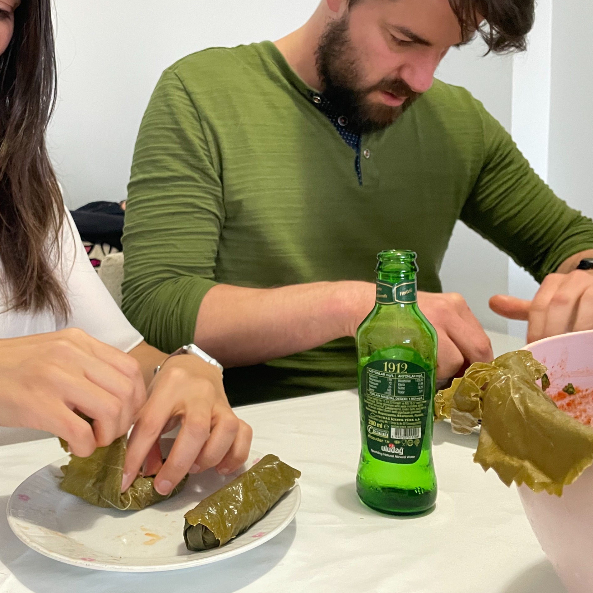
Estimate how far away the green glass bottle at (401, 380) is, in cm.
72.3
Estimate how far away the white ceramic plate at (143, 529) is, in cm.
70.2
